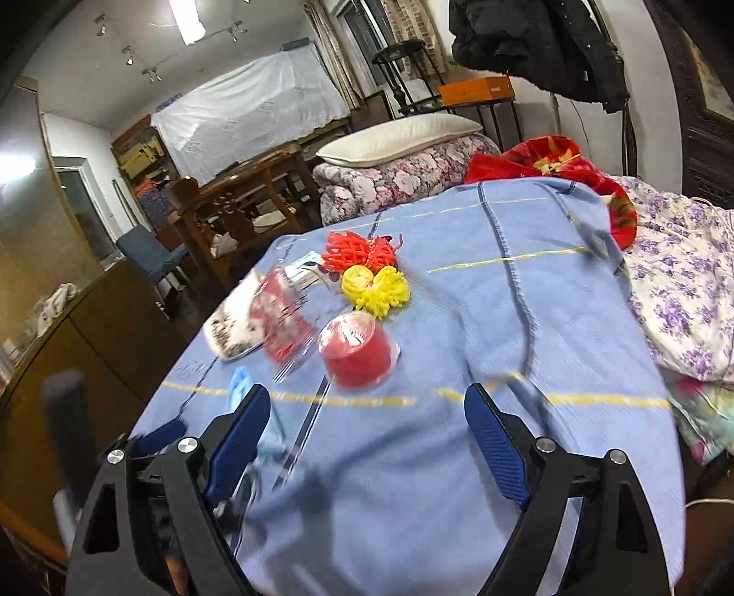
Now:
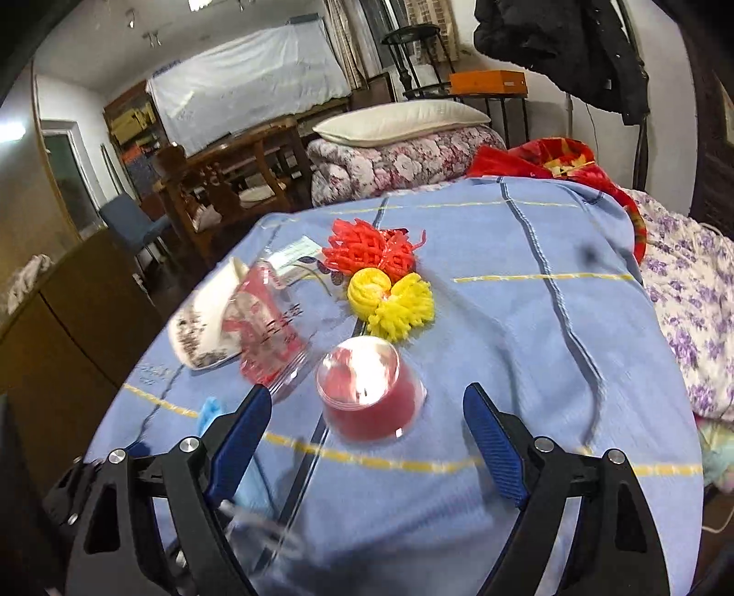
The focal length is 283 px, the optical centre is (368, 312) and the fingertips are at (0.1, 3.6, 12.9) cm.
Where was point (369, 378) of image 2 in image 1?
[353, 336]
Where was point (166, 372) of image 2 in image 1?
[201, 367]
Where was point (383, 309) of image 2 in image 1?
[367, 293]
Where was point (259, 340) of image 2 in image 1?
[277, 323]
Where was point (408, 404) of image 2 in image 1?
[385, 358]
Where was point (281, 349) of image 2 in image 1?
[293, 331]
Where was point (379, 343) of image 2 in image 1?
[362, 315]
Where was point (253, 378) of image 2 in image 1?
[273, 354]
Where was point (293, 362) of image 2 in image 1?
[304, 342]
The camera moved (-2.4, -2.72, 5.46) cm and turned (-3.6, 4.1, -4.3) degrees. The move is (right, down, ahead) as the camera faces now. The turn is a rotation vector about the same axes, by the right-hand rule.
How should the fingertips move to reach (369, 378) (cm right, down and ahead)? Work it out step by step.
Same point in image 1: (353, 336)
Lens distortion: small
With the camera's turn undone = (353, 336) rotated by (3.6, -4.1, 4.3) degrees = (332, 316)
Disparity in y = 316 - 378 = -62 px
Pixels from centre = 316 - 312 = 4 px
Depth = (focal length · move down - pixels from centre · move ahead) / disparity = (283 · (-2.72) - 4 · 5.46) / (-62) = (-769.76 - 21.84) / (-62) = -791.6 / (-62) = 12.8 cm
Right of the camera = (x - centre x) · depth / focal length = (369 - 368) · 12.8 / 283 = 0.0 cm
Down from the camera = (y - centre y) · depth / focal length = (378 - 312) · 12.8 / 283 = 3.0 cm
Offset = (right, down, depth) - fingertips = (0.0, 3.0, 12.8) - (0.1, 3.6, 12.9) = (-0.1, -0.6, -0.1) cm
Between the fingers? yes
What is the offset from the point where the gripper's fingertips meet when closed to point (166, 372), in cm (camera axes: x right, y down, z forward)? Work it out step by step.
Same point in image 1: (201, 367)
Lens distortion: too large to triangulate
Depth ≈ 22.0 cm
Right of the camera ≈ -19.8 cm
Down from the camera ≈ 5.9 cm
Offset = (right, down, depth) - fingertips = (-19.8, 5.9, 22.0) - (0.1, 3.6, 12.9) = (-19.9, 2.3, 9.1) cm
Between the fingers? no
